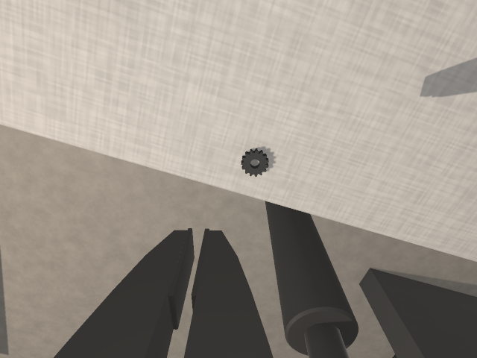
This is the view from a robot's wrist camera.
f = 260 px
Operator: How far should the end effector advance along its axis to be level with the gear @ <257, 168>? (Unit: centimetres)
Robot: 15 centimetres
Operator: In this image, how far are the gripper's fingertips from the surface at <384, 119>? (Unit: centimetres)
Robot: 21 centimetres
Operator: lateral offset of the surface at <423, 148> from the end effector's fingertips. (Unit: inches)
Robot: 7 inches right
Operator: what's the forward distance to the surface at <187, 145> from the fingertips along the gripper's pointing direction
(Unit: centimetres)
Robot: 16 centimetres
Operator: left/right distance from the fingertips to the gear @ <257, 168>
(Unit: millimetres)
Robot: 32 millimetres right
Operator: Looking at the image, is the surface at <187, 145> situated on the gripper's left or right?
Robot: Left
